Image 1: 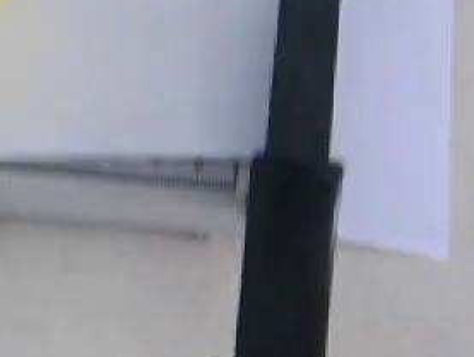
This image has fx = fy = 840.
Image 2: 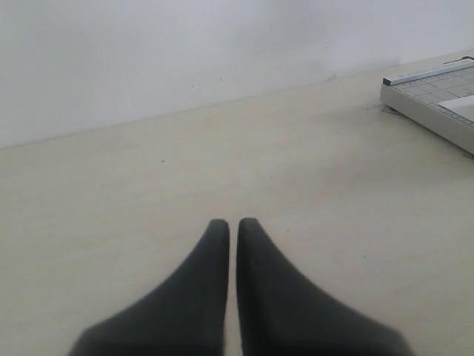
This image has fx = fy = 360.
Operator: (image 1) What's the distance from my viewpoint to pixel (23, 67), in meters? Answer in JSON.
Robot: {"answer_m": 0.22}
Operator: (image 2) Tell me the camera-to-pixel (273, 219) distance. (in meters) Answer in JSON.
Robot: {"answer_m": 0.40}
